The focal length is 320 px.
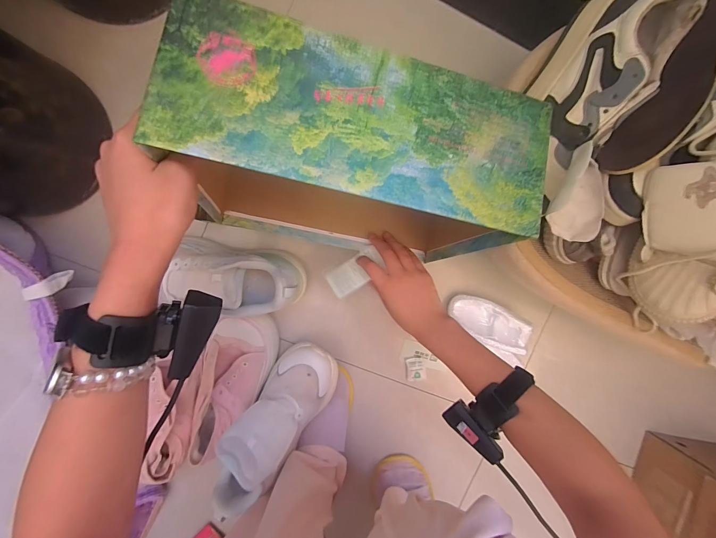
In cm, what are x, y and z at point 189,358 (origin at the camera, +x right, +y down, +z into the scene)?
(-14.2, 7.5, 26.6)

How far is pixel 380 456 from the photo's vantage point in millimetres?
586

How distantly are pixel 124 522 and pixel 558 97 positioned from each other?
52.5 cm

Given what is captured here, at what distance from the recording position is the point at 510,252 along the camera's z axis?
0.391 m

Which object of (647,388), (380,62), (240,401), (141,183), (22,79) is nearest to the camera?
(141,183)

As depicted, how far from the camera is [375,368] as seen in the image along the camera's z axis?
1.871 ft

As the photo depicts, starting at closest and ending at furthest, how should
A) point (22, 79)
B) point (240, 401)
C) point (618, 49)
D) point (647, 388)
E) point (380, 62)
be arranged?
1. point (380, 62)
2. point (618, 49)
3. point (22, 79)
4. point (240, 401)
5. point (647, 388)

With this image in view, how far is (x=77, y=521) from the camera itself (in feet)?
0.676

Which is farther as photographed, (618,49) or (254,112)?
(618,49)

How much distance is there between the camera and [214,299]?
273 mm

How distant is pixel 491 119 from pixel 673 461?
0.748 metres

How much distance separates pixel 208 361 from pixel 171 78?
15.23 inches

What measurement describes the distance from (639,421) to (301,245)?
81.6 centimetres

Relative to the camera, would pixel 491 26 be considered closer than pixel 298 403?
No

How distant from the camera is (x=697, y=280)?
12.49 inches

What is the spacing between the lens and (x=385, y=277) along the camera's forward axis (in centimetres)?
41.2

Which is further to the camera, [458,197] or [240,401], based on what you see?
[240,401]

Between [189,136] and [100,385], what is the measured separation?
176 millimetres

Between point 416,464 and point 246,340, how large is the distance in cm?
38.6

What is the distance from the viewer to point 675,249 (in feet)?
1.051

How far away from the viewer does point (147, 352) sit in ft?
0.774

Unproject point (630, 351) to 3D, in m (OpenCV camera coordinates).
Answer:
(0.566, 0.172, 0.657)

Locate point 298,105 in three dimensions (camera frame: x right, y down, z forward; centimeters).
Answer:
(-4.2, -11.5, 22.2)
